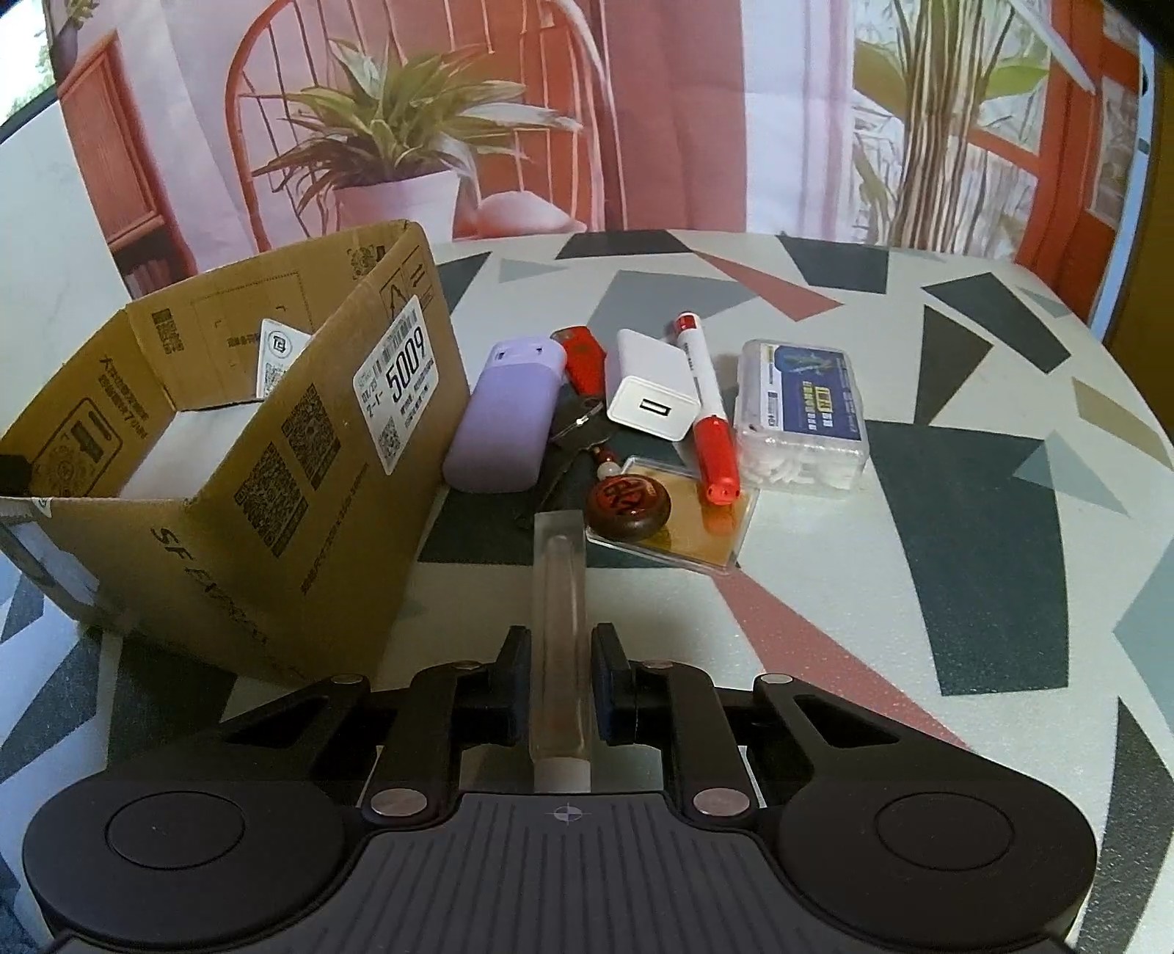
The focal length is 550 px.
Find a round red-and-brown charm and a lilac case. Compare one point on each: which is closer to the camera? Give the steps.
Round red-and-brown charm: pixel (628, 503), depth ≈ 19.7 cm
Lilac case: pixel (507, 414), depth ≈ 23.8 cm
Depths: 19.7 < 23.8
Closer to the camera: round red-and-brown charm
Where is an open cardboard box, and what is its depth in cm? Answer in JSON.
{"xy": [243, 470], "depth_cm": 10.9}
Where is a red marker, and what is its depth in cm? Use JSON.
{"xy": [710, 408], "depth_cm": 22.9}
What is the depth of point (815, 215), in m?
0.407
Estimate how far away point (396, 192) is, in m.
0.465
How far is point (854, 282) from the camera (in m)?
0.348
